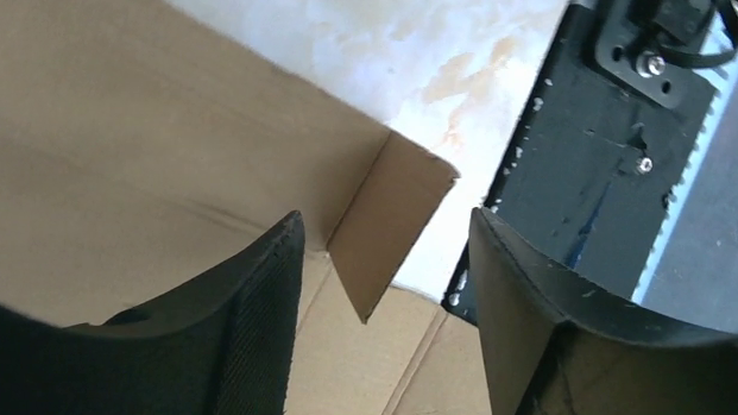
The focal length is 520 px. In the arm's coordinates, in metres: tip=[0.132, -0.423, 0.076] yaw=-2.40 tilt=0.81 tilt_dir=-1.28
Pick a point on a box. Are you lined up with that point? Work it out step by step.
Box: pixel (102, 143)
Going straight down, the gripper lands at: (326, 181)
Error right in the image: about -0.077 m
Error up in the image: about 0.021 m
Image right, in the arm's axes = (cos(yaw), sin(yaw)) = (cos(-2.40), sin(-2.40)) = (-0.737, -0.675)
Image up, in the arm's axes = (-sin(yaw), cos(yaw)) = (0.675, -0.737)
Move = error right * image right + error up * image up = -0.077 * (-0.737, -0.675) + 0.021 * (0.675, -0.737) = (0.071, 0.036) m
New position = tip + move = (0.132, -0.423) + (0.071, 0.036) = (0.203, -0.387) m
Length of the move = sqrt(0.071^2 + 0.036^2) = 0.080 m
Lined up (within 0.02 m)? 0.080 >= 0.02, so no
